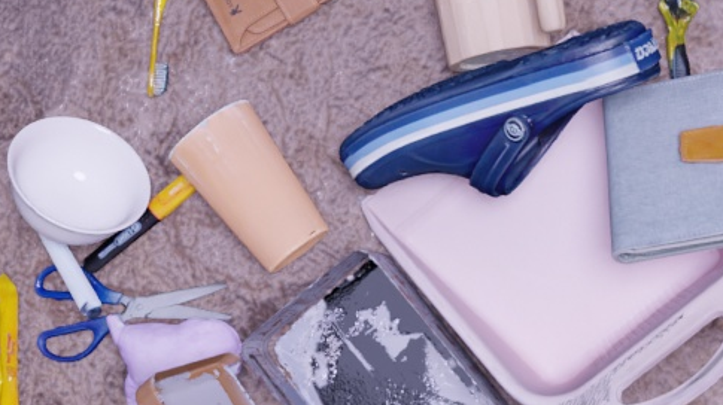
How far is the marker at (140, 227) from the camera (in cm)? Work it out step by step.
Edges: (83, 269), (188, 181)
True size across the line of sight ≈ 11.2 cm
Size in pixels = √((188 − 83)² + (269 − 181)²) = 137 px
Focal length ≈ 1370 px
Distance from the camera = focal length × true size / size in pixels = 1370 × 11.2 / 137 = 112.0 cm
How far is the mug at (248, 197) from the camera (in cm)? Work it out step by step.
Edges: (201, 121), (305, 251)
True size across the line of sight ≈ 13.1 cm
Size in pixels = √((305 − 201)² + (251 − 121)²) = 166 px
Distance from the camera = focal length × true size / size in pixels = 1370 × 13.1 / 166 = 108.1 cm
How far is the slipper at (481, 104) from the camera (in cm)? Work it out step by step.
Edges: (342, 163), (661, 57)
True size across the line of sight ≈ 24.3 cm
Size in pixels = √((661 − 342)² + (163 − 57)²) = 336 px
Distance from the camera = focal length × true size / size in pixels = 1370 × 24.3 / 336 = 99.1 cm
